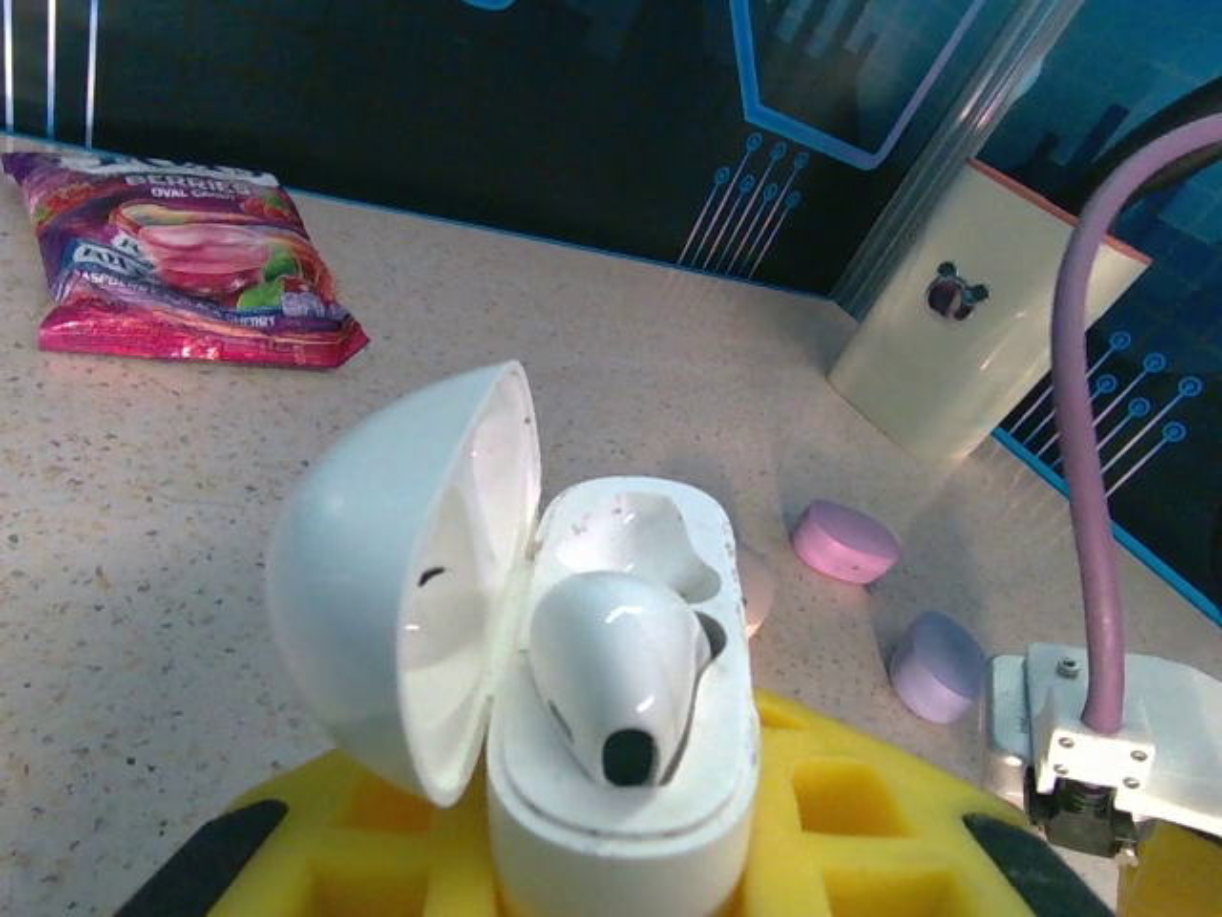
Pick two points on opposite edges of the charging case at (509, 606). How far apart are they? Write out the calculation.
Actual size ~ 4.2 cm
Edge pixels: (339, 443), (748, 835)
Size in the image = sqrt((748 - 339)**2 + (835 - 443)**2) = 567 px
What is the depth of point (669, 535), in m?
0.078
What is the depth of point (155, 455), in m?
0.272
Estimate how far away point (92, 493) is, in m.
0.249
